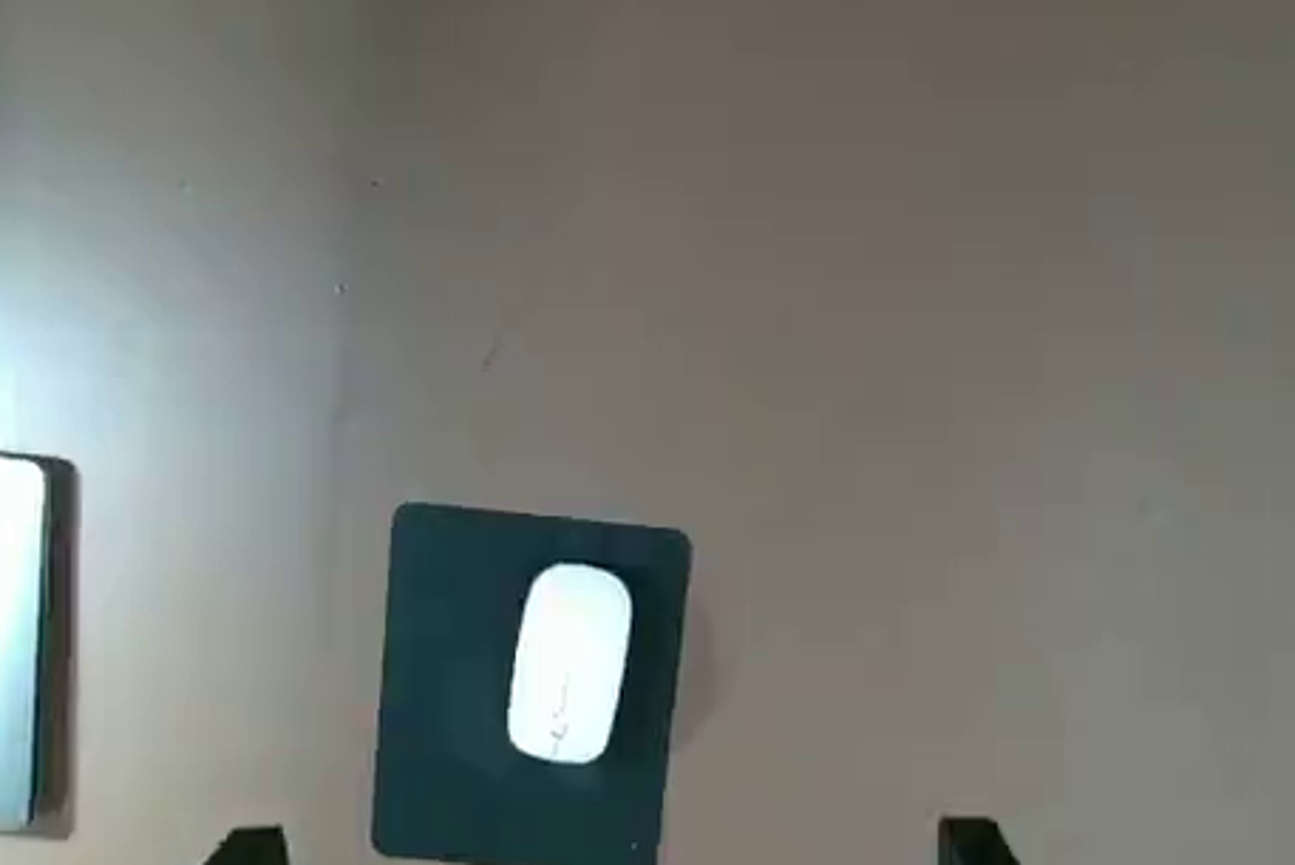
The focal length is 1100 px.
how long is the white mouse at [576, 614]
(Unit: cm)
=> 10.9
